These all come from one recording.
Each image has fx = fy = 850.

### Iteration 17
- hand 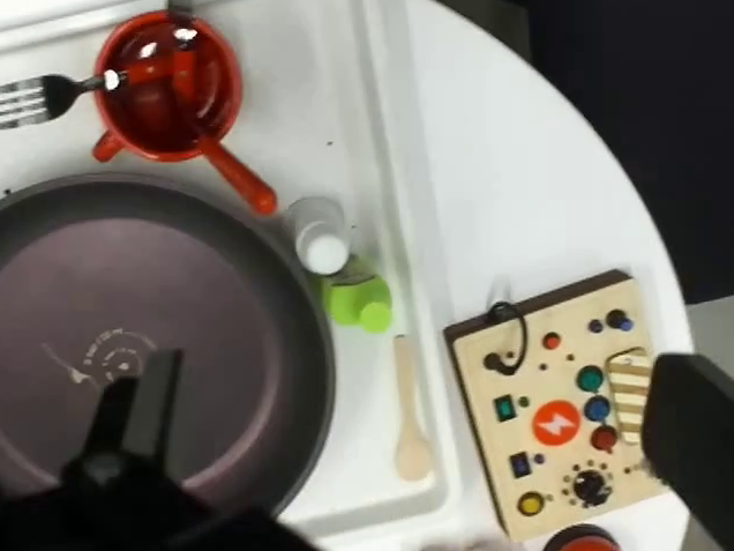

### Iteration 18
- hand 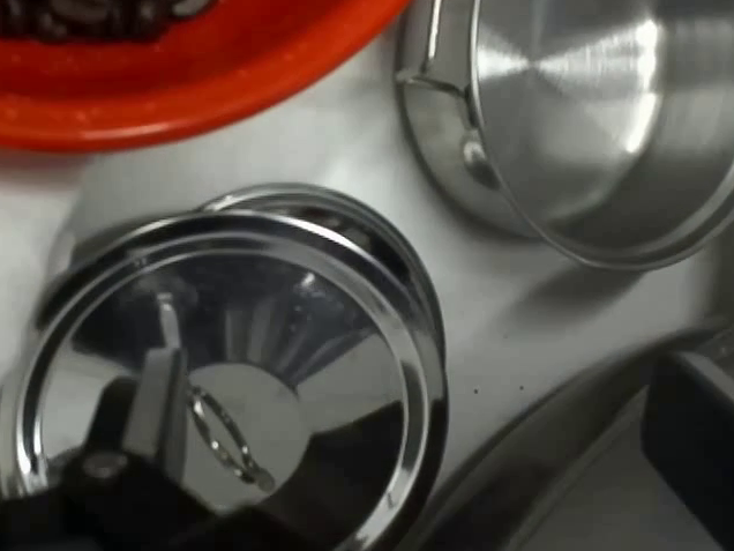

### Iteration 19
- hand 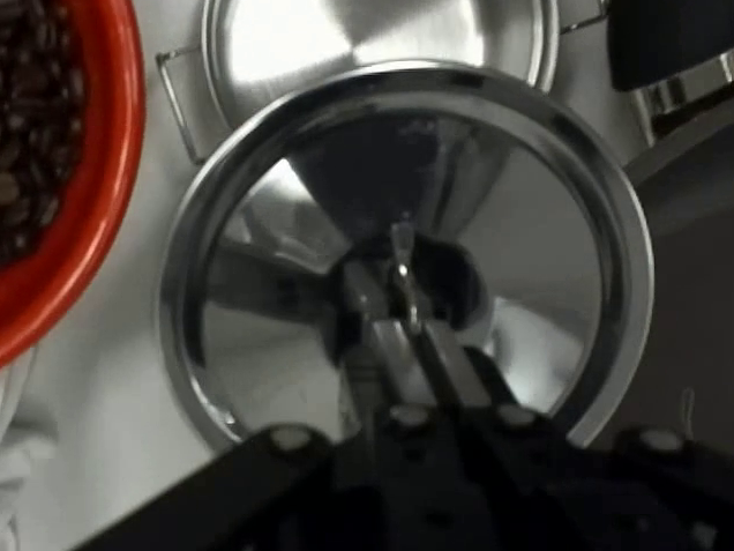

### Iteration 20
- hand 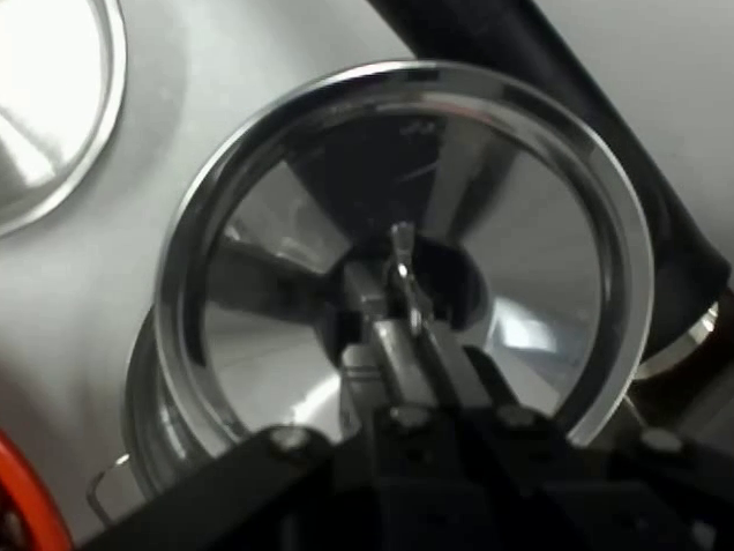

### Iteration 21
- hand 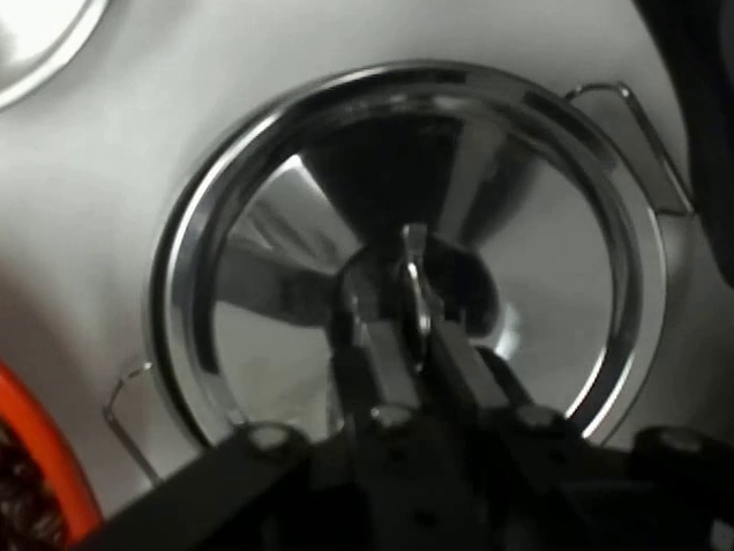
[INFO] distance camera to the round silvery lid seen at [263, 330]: 18.6 centimetres
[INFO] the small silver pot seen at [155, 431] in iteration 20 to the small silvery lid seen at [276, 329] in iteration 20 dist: 4.9 centimetres
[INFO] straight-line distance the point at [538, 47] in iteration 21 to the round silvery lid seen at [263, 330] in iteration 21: 9.1 centimetres
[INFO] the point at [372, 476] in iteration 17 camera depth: 70.8 centimetres
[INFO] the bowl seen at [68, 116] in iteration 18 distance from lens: 12.1 centimetres
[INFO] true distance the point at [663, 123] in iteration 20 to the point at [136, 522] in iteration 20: 21.4 centimetres
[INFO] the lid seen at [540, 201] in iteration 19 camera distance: 18.8 centimetres
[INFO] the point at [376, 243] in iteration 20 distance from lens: 18.0 centimetres
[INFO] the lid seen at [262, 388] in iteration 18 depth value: 19.0 centimetres
